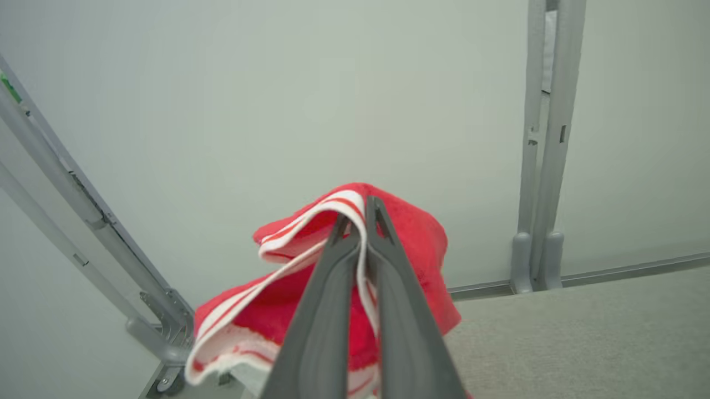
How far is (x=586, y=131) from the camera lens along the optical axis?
0.49 m

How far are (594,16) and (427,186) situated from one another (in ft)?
1.28

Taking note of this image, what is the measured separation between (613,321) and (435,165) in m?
0.36

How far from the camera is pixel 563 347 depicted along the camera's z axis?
12.31 inches

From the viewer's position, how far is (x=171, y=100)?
0.54m

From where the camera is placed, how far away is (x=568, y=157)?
519mm

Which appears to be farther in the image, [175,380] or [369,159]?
[175,380]

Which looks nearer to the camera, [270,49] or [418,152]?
[270,49]

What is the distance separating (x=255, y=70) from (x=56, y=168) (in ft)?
1.70

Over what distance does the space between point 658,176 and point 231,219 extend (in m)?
0.93

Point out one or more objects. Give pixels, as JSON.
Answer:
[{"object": "red garment", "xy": [416, 238]}]

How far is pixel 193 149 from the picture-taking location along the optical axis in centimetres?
58.3

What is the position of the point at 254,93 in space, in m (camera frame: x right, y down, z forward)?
(-0.195, -0.183, 0.518)

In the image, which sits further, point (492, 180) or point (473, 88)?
point (492, 180)

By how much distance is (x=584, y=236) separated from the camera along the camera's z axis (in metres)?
0.60

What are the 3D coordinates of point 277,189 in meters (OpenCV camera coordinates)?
(-0.180, 0.002, 0.614)

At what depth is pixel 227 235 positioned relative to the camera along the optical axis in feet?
2.27

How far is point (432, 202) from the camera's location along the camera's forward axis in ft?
1.97
